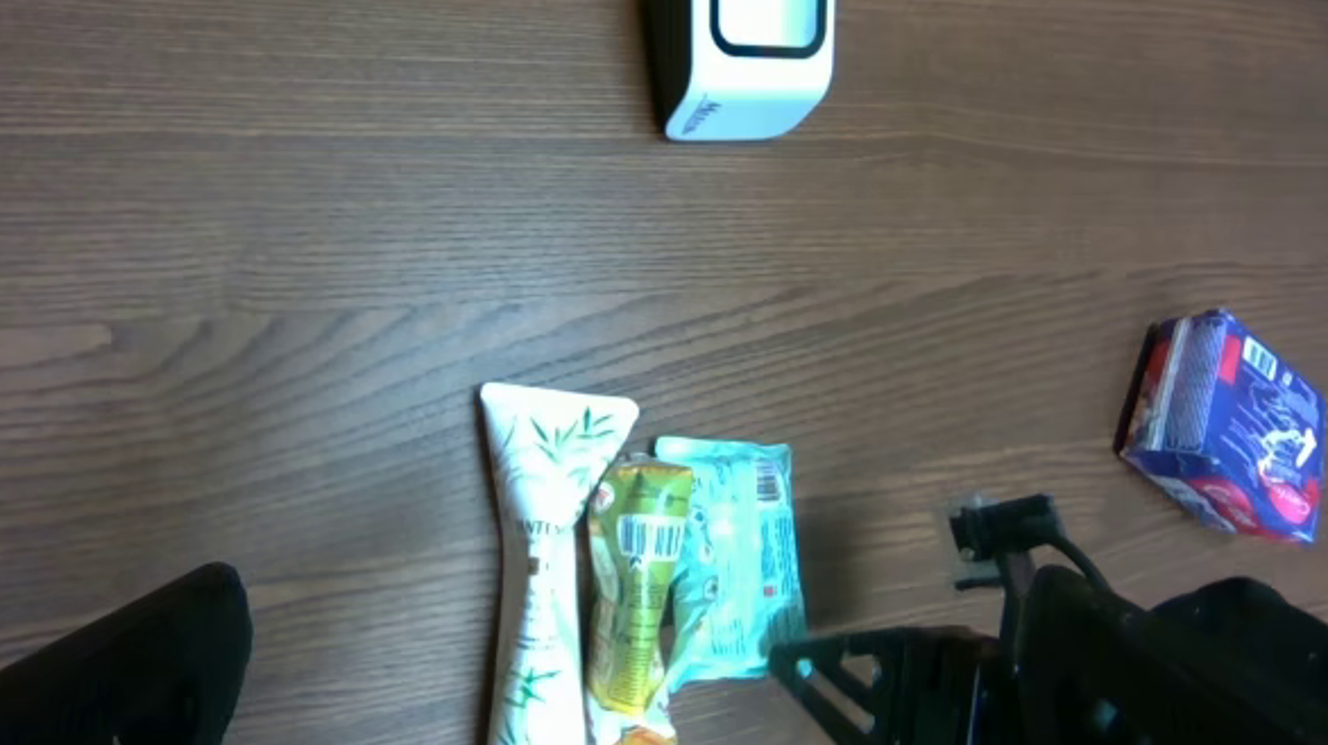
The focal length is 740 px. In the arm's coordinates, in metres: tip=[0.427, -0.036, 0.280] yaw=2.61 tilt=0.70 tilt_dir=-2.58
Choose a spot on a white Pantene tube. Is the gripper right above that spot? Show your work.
White Pantene tube: pixel (556, 431)
Where the gripper would land: (407, 498)
Offset right in the image ≈ 0.069 m
Offset up in the image ≈ 0.033 m
Image right, in the arm's axes = (cos(yaw), sin(yaw)) = (cos(2.61), sin(2.61)) = (-0.862, 0.507)
Image up, in the arm's axes = (-sin(yaw), cos(yaw)) = (-0.507, -0.862)
Move = offset right · image right + offset up · image up = 0.069 · (-0.862, 0.507) + 0.033 · (-0.507, -0.862) = (-0.076, 0.007) m
Goal = tip + move = (0.427, -0.036) + (-0.076, 0.007) = (0.351, -0.029) m
Length of the move = √((-0.076)² + 0.007²) = 0.076 m
Lined up (within 0.02 m)? 0.076 ≥ 0.02, so no
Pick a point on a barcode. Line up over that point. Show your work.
Barcode: pixel (651, 535)
Where the gripper would land: (407, 498)
Offset right in the image ≈ 0.106 m
Offset up in the image ≈ -0.015 m
Image right, in the arm's axes = (cos(yaw), sin(yaw)) = (cos(2.61), sin(2.61)) = (-0.862, 0.507)
Image up, in the arm's axes = (-sin(yaw), cos(yaw)) = (-0.507, -0.862)
Move = offset right · image right + offset up · image up = 0.106 · (-0.862, 0.507) + (-0.015) · (-0.507, -0.862) = (-0.084, 0.067) m
Goal = tip + move = (0.427, -0.036) + (-0.084, 0.067) = (0.343, 0.031) m
Length of the move = √((-0.084)² + 0.067²) = 0.107 m
Already lined up (within 0.02 m)? 0.107 ≥ 0.02, so no
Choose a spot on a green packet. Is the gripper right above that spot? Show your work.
Green packet: pixel (737, 583)
Where the gripper would land: (407, 498)
Offset right in the image ≈ 0.160 m
Offset up in the image ≈ -0.042 m
Image right, in the arm's axes = (cos(yaw), sin(yaw)) = (cos(2.61), sin(2.61)) = (-0.862, 0.507)
Image up, in the arm's axes = (-sin(yaw), cos(yaw)) = (-0.507, -0.862)
Move = offset right · image right + offset up · image up = 0.160 · (-0.862, 0.507) + (-0.042) · (-0.507, -0.862) = (-0.117, 0.117) m
Goal = tip + move = (0.427, -0.036) + (-0.117, 0.117) = (0.310, 0.081) m
Length of the move = √((-0.117)² + 0.117²) = 0.165 m
Lined up (within 0.02 m)? 0.165 ≥ 0.02, so no
